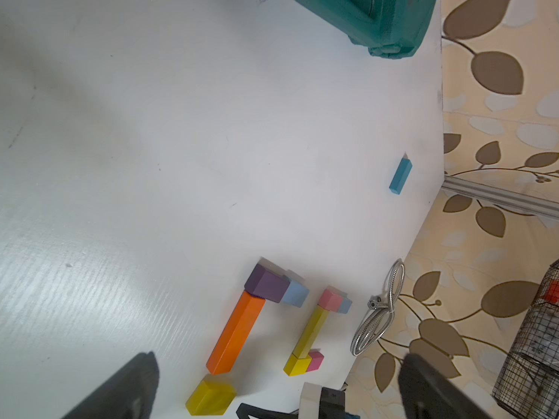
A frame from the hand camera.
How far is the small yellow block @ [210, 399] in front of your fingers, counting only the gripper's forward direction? Approximately 10 cm
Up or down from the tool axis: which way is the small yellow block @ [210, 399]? Down
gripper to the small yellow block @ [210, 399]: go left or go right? Left
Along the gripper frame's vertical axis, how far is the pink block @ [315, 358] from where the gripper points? Down: 34 cm
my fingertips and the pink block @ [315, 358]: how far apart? Approximately 43 cm
